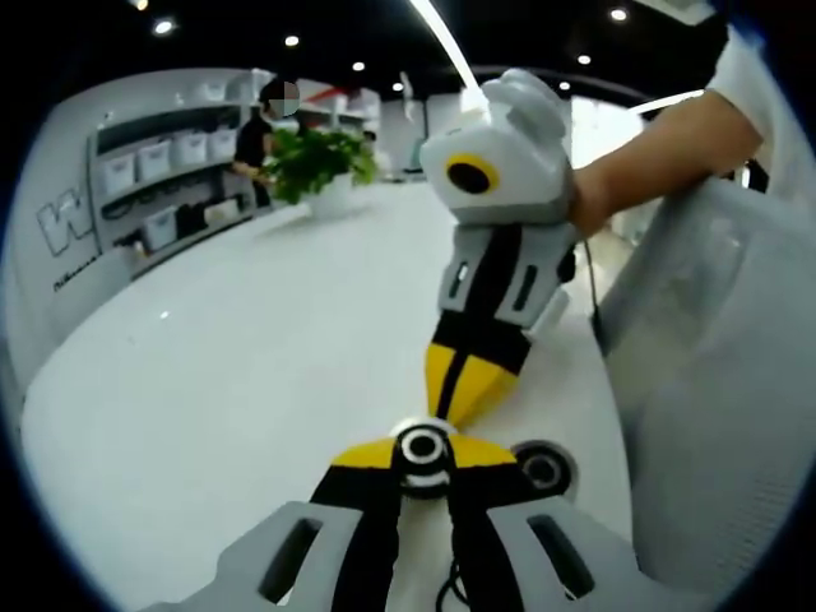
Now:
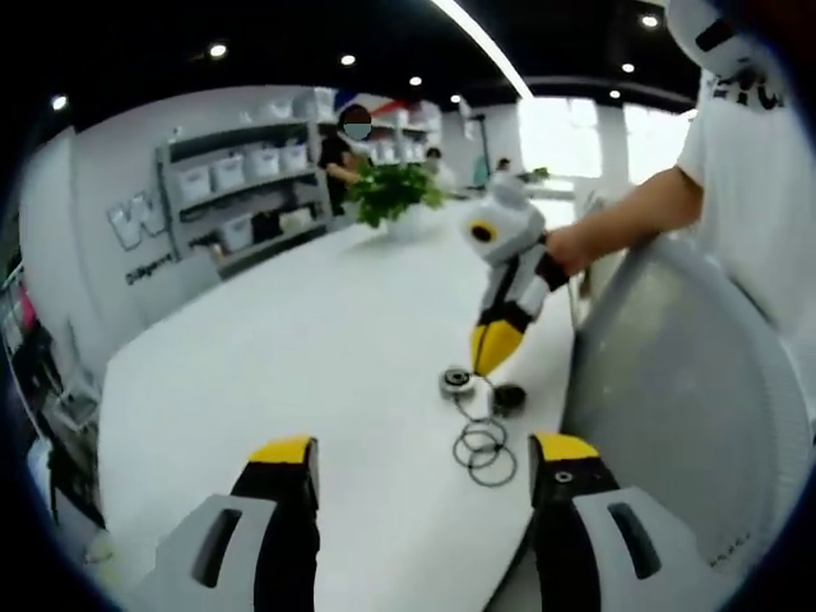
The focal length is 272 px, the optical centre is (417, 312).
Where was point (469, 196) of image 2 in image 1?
[405, 180]
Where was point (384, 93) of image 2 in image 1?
[324, 79]
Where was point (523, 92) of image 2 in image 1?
[468, 81]
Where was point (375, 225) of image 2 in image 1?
[294, 201]
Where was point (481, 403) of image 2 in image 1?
hidden
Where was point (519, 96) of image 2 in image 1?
[464, 85]
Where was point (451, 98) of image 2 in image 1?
[394, 86]
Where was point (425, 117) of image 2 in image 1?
[364, 105]
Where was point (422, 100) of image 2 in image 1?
[363, 87]
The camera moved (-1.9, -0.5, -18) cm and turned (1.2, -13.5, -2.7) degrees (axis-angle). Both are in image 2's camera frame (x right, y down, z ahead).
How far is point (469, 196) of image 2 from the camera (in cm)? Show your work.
Same point in image 1: (405, 180)
Lens distortion: too large to triangulate
Depth by eye ≈ 192.6 cm
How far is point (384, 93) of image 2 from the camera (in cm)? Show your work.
Same point in image 1: (324, 79)
Lens distortion: too large to triangulate
Depth by eye ≈ 310.9 cm
